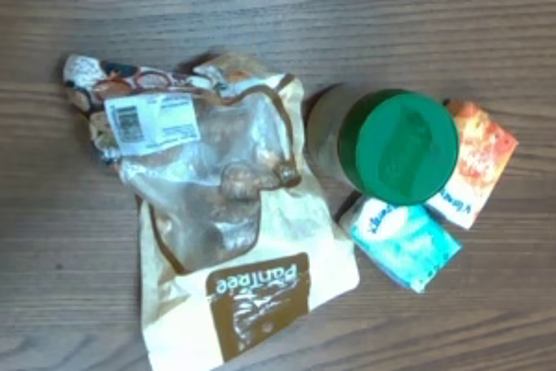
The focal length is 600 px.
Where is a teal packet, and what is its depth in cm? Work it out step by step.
Location: (403, 238)
Edges: (374, 261), (425, 210)
Apparent size = √((425 − 374)² + (261 − 210)²) = 72 px
True size ≈ 4.9 cm
Distance from the camera = focal length × true size / apparent size = 600 × 4.9 / 72 = 40.8 cm
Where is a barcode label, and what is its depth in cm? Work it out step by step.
Location: (151, 117)
Edges: (113, 130), (193, 114)
Apparent size = √((193 − 113)² + (130 − 114)²) = 82 px
True size ≈ 4.7 cm
Distance from the camera = focal length × true size / apparent size = 600 × 4.7 / 82 = 34.4 cm
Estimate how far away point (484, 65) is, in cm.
44.5
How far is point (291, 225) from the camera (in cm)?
38.2
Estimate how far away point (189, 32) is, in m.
0.39
